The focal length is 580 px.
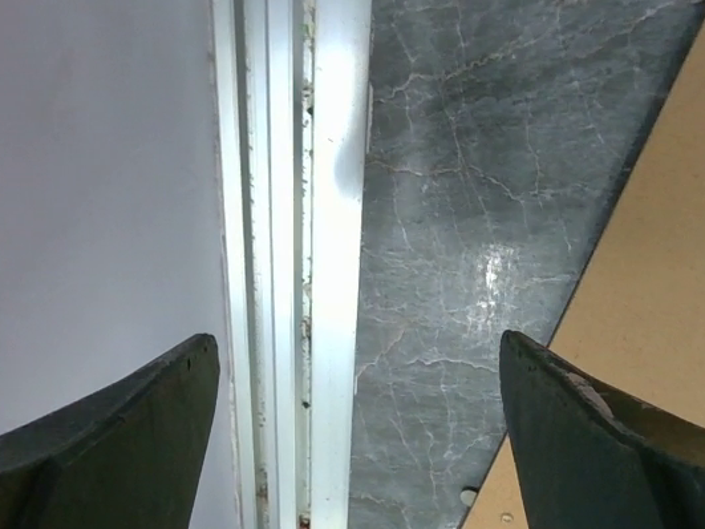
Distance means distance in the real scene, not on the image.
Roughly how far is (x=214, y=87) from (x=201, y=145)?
26 millimetres

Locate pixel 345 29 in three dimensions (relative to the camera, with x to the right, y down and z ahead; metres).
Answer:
(-0.002, -0.074, 0.183)

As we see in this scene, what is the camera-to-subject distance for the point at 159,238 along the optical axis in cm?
24.1

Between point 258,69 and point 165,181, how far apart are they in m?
0.060

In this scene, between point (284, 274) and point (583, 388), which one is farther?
point (284, 274)

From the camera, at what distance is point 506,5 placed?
0.161 m

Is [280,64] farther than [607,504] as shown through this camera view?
Yes

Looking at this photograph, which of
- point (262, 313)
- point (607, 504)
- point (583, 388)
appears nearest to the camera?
point (607, 504)

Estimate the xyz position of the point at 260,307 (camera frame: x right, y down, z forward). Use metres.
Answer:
(-0.045, 0.021, 0.281)

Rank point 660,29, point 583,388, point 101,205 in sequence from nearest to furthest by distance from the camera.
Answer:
1. point 583,388
2. point 660,29
3. point 101,205

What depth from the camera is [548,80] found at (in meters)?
0.165

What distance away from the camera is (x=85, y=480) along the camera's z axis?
7.6 cm

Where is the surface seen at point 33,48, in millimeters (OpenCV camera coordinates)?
(-92, -62, 167)

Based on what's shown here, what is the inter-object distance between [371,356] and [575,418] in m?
0.134

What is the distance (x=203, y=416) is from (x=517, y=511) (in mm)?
148

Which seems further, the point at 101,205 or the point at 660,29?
the point at 101,205

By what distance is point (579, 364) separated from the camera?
0.633 feet

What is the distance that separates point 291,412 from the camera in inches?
10.77

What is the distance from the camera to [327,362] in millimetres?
241

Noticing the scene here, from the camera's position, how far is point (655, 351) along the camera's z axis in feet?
0.602

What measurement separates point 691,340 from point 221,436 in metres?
0.237

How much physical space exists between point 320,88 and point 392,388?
0.116 metres

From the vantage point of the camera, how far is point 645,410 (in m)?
0.092
